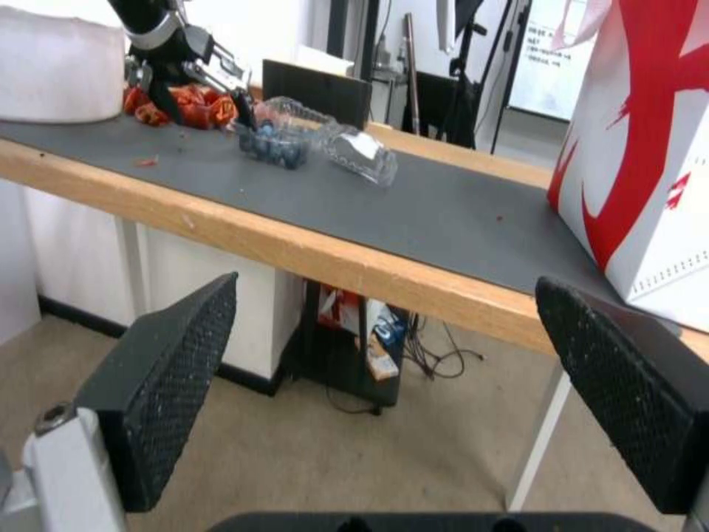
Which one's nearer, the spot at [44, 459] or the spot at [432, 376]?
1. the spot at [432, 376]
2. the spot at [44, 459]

2

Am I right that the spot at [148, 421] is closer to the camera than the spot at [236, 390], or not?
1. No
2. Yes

2

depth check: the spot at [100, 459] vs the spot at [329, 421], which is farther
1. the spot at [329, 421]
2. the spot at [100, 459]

1

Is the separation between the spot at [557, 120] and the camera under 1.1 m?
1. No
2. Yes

1

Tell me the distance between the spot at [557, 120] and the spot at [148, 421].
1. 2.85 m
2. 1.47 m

1

